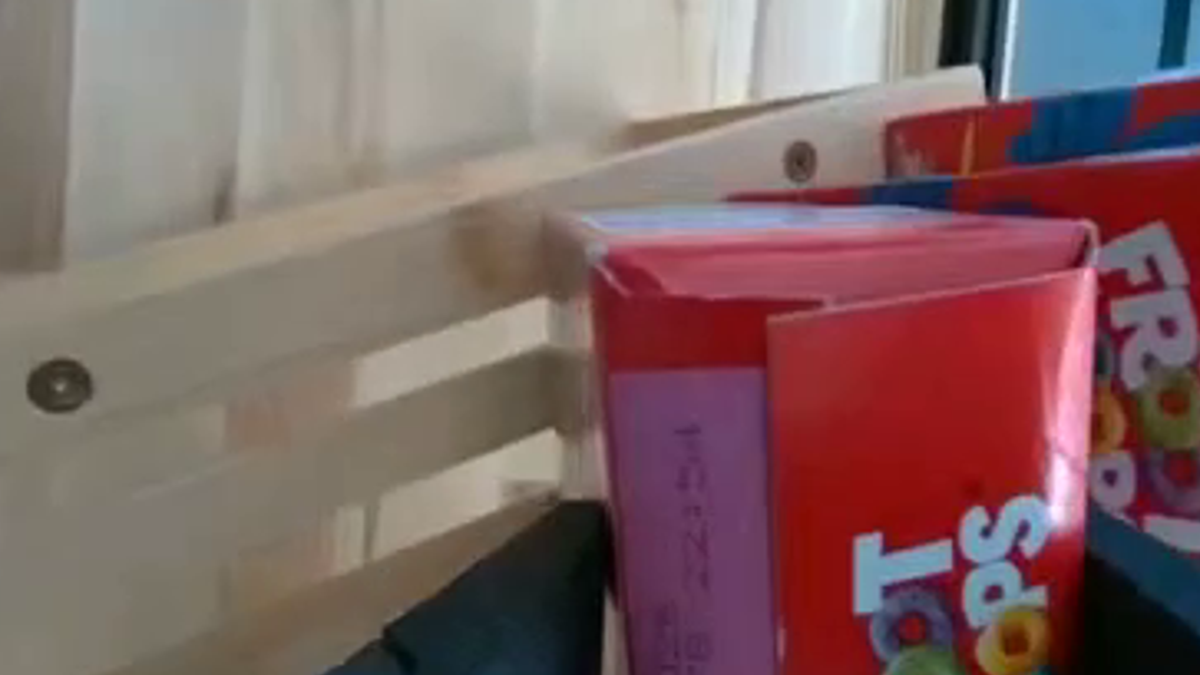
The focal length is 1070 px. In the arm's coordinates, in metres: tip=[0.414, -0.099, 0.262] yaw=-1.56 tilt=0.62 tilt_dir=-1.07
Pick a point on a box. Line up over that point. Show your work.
Box: at (841, 349)
Where the gripper would land: (839, 543)
Offset right in the image ≈ -0.015 m
Offset up in the image ≈ 0.021 m
Image right, in the arm's axes = (cos(yaw), sin(yaw)) = (cos(-1.56), sin(-1.56)) = (0.011, -1.000)
Image up, in the arm's axes = (-sin(yaw), cos(yaw)) = (1.000, 0.011)
Move = offset right · image right + offset up · image up = -0.015 · (0.011, -1.000) + 0.021 · (1.000, 0.011) = (0.021, 0.015) m
Goal = tip + move = (0.414, -0.099) + (0.021, 0.015) = (0.435, -0.084) m
Distance to move = √(0.021² + 0.015²) = 0.026 m
Already lined up (within 0.02 m)? 0.026 ≥ 0.02, so no
